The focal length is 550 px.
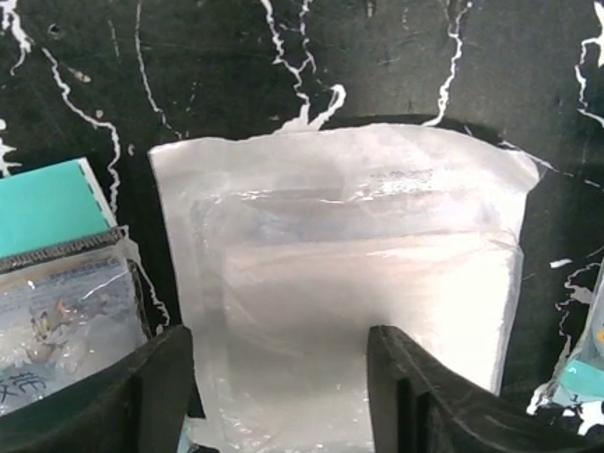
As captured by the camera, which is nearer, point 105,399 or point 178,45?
point 105,399

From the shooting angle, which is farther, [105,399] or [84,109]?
[84,109]

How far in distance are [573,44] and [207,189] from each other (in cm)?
9.7

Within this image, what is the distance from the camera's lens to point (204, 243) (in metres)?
0.147

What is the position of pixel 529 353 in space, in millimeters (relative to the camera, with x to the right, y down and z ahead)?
(74, 41, 174)

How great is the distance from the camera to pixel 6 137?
0.447 ft

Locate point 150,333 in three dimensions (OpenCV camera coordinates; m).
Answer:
(-0.045, 0.032, 0.161)

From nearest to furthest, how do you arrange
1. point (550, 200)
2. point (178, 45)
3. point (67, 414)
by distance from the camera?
point (67, 414), point (178, 45), point (550, 200)

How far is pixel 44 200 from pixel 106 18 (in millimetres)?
45

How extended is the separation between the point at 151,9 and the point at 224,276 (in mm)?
67

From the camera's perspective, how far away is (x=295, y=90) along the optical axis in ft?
0.448

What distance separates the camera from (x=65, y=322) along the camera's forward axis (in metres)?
0.148

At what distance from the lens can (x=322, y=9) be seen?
130mm

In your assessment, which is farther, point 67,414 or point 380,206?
point 380,206

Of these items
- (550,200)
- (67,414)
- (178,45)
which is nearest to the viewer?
(67,414)

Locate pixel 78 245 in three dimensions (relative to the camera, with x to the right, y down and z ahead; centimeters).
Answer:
(-5.8, 0.5, 14.2)

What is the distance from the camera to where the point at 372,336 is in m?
0.144

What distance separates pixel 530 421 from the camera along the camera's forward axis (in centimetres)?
7.3

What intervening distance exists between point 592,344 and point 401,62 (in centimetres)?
9.8

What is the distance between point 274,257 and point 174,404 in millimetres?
67

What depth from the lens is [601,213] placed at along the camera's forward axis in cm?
15.5

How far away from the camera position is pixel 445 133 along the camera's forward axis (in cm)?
13.9

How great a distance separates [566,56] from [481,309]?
0.221 ft
